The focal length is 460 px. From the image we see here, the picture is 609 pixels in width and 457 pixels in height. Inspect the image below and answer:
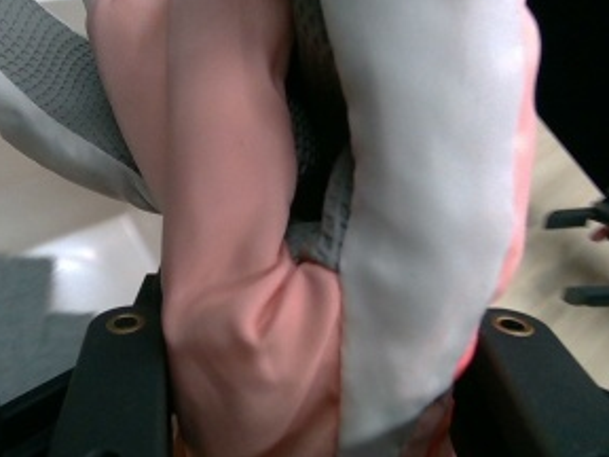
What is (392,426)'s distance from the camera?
6.8cm

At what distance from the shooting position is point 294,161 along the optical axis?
0.068m

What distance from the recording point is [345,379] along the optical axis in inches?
2.62

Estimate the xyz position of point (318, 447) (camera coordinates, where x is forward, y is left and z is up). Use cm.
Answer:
(6.8, -0.2, -3.2)

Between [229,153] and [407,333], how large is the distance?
0.035 meters

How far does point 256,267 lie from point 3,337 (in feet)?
0.828

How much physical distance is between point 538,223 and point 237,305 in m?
0.544

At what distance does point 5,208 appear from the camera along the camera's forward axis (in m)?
0.273

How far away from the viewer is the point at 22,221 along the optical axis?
275mm

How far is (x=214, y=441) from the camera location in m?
0.067

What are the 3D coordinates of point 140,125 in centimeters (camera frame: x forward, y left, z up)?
(7.2, 2.7, 1.7)

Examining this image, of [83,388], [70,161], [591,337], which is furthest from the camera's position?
[591,337]

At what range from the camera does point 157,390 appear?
2.34 inches

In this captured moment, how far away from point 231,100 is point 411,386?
4.7cm

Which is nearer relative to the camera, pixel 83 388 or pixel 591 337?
pixel 83 388

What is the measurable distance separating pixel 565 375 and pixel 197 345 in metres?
0.051

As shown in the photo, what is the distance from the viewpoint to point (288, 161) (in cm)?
6.7

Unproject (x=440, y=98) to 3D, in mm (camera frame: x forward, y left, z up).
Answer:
(56, -16, 15)

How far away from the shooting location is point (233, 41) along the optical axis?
6.2 cm

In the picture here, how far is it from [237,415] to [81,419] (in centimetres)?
2.1

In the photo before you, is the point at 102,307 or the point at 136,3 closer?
the point at 136,3

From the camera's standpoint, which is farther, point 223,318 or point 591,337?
point 591,337

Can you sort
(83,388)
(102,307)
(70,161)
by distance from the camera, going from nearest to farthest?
(83,388), (70,161), (102,307)
